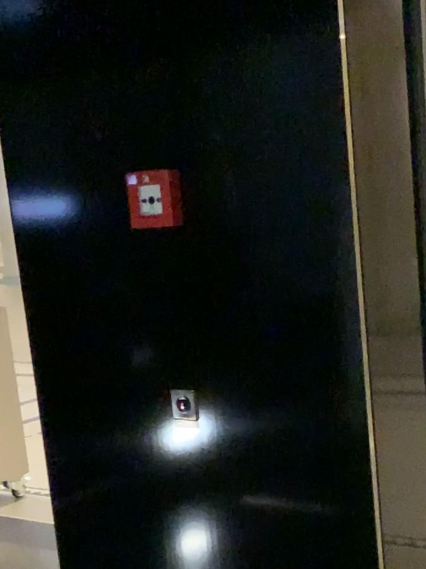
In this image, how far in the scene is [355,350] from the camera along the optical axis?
220cm

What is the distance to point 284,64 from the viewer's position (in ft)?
7.21

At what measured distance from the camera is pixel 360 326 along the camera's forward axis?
7.25 ft

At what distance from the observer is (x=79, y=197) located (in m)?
2.61

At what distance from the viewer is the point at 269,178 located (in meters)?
2.26

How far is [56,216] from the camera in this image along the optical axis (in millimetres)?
2671

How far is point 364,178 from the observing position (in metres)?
2.24

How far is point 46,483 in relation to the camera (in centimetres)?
286

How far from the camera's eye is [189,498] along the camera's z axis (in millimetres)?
2539
